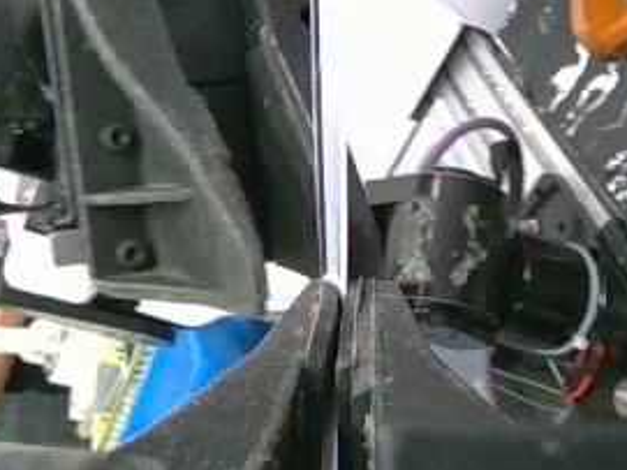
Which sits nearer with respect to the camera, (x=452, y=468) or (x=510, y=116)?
(x=452, y=468)

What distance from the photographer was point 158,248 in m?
0.235

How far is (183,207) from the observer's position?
21.8cm

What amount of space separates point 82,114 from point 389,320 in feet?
0.459

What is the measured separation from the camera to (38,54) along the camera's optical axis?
11.47 inches

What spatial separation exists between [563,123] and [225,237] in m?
0.440

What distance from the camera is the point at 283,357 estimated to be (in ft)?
0.347

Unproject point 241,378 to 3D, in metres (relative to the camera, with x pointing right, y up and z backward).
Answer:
(-0.007, -0.015, -0.099)

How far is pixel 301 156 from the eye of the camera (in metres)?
0.201

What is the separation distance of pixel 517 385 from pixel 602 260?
98 mm

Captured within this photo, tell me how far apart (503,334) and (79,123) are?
30.0 cm

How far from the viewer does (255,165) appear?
226mm

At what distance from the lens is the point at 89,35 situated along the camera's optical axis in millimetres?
215

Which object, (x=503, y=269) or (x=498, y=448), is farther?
(x=503, y=269)

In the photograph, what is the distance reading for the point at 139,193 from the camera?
0.227 metres

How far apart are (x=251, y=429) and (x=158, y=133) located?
0.149 metres

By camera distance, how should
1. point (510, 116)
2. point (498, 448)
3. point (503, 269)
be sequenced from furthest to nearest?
point (510, 116)
point (503, 269)
point (498, 448)

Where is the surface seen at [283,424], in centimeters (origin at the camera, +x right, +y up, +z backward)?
(-0.3, -1.8, -8.6)

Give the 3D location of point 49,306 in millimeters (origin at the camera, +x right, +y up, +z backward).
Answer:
(-177, -48, -635)

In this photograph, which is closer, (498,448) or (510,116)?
(498,448)

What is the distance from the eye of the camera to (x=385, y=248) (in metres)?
0.457

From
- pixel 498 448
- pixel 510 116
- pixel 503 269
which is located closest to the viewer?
pixel 498 448

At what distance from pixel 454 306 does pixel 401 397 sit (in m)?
0.345
